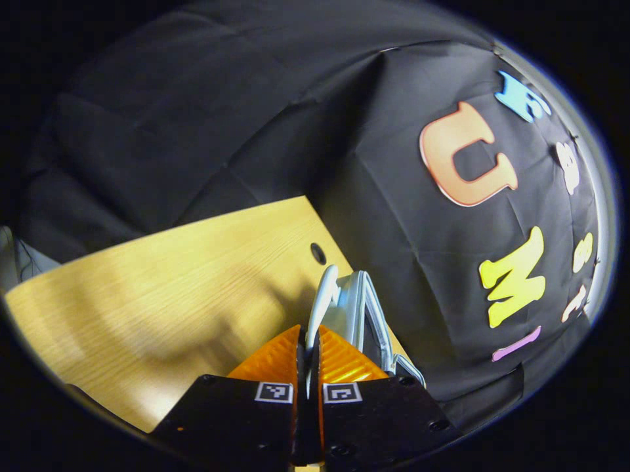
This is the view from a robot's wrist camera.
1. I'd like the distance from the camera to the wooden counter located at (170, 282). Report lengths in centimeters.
14.2cm
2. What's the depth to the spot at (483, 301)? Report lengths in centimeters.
48.7cm
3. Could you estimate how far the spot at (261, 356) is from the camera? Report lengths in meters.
0.092m
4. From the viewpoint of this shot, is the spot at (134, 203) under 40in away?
yes
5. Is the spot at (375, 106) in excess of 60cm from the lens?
no
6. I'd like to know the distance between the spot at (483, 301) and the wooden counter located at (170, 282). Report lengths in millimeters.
778mm
